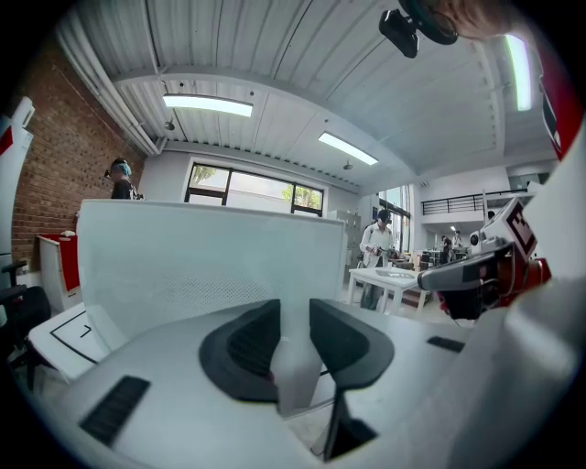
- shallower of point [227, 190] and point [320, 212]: Point [227, 190]
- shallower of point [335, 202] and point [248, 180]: Point [248, 180]
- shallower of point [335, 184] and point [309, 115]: Point [309, 115]
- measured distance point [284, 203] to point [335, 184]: 1.55 m
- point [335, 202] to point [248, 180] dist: 2.39 m
